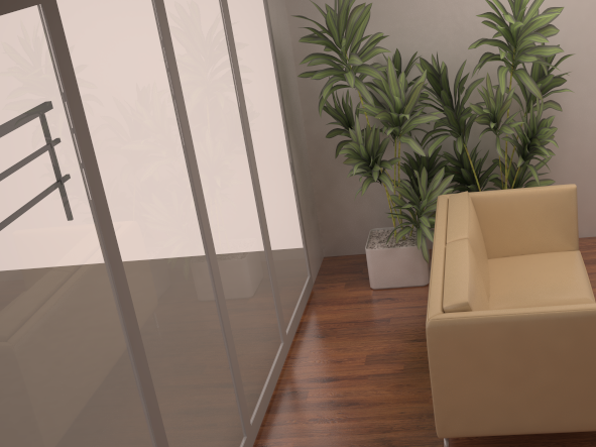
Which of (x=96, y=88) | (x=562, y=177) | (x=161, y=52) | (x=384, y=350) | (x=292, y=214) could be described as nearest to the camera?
(x=96, y=88)

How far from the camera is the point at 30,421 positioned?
254 cm

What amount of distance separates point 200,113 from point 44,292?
1.78 m

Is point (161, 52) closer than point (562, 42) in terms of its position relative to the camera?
Yes

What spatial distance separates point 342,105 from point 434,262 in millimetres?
1851

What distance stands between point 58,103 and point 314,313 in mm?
3451

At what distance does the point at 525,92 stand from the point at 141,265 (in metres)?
3.47

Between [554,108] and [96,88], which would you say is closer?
[96,88]

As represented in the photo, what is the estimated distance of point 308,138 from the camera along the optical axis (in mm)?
6743

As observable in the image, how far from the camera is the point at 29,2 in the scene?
2.78 meters

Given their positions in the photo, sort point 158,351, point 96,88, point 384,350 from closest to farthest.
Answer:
point 96,88 → point 158,351 → point 384,350

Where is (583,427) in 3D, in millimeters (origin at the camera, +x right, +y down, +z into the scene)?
(1330, 949, 4012)

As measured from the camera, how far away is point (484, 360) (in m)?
3.98

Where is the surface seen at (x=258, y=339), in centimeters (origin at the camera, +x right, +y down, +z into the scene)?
(-22, 65, 495)

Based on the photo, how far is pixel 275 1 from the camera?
6.14m

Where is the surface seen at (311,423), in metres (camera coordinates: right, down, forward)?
(0.07, 1.08, 4.78)

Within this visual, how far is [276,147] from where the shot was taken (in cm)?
577

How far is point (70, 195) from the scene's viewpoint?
2.92 metres

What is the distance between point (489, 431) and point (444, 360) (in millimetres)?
434

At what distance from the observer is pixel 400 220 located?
630 cm

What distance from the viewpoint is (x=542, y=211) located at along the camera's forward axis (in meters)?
5.42

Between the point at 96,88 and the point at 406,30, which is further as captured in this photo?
the point at 406,30

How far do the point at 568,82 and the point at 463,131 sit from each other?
3.03 ft
